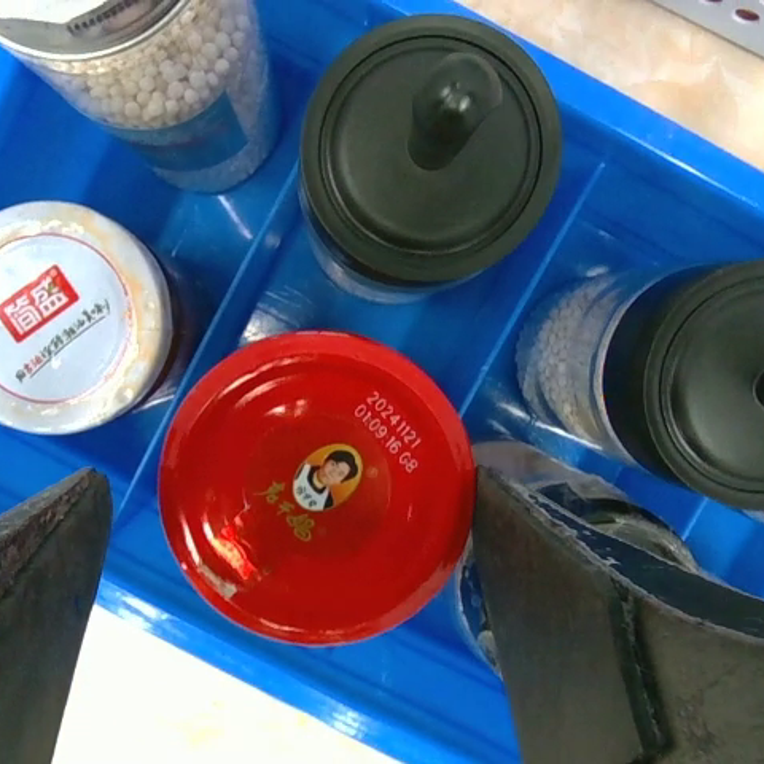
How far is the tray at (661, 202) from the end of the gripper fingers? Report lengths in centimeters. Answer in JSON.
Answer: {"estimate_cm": 15.3}
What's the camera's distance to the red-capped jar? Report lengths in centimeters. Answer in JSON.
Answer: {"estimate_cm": 13.9}
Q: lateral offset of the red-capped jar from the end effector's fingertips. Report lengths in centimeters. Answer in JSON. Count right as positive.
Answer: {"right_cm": 0.6}
